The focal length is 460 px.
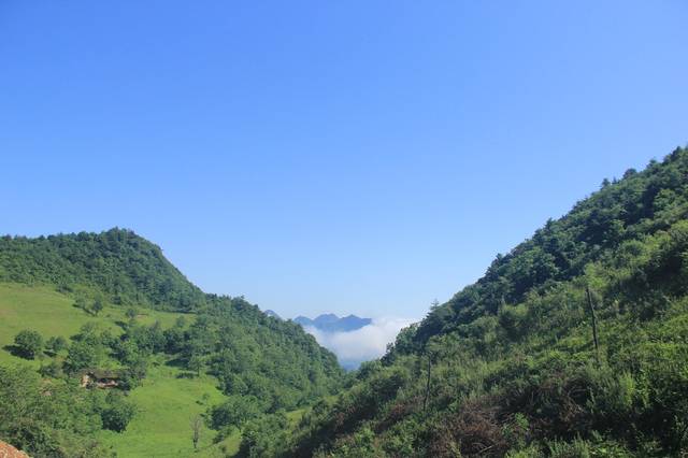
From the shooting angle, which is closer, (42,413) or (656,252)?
(656,252)

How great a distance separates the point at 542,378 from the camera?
20.0 m

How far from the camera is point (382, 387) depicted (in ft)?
115

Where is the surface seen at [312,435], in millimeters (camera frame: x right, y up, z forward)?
(-2435, -15887, 35594)

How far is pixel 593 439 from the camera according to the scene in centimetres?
1491

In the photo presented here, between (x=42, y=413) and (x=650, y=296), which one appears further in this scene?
(x=42, y=413)

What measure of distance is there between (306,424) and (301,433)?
416 centimetres

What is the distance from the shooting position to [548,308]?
109 feet

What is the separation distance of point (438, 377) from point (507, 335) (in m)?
7.45

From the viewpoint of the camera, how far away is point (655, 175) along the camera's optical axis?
223 feet

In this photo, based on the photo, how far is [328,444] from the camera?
3066cm

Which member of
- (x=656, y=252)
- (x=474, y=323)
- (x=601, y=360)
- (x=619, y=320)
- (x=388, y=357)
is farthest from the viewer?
(x=388, y=357)

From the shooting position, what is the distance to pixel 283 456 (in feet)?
116

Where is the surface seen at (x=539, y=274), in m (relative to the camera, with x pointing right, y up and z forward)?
(26.10, -6.11, 62.03)

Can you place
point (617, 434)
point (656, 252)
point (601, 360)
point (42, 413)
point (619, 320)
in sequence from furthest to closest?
point (42, 413)
point (656, 252)
point (619, 320)
point (601, 360)
point (617, 434)

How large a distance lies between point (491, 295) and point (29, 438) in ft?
204

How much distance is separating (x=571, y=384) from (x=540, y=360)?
4298 mm

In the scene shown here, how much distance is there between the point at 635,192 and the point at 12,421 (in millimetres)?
83612

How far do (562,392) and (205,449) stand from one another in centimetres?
5863

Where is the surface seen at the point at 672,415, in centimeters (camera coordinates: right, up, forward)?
(977, -555, 1379)

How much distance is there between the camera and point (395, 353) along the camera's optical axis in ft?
246

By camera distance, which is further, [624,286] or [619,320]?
[624,286]

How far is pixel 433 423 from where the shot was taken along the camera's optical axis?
22.5 metres
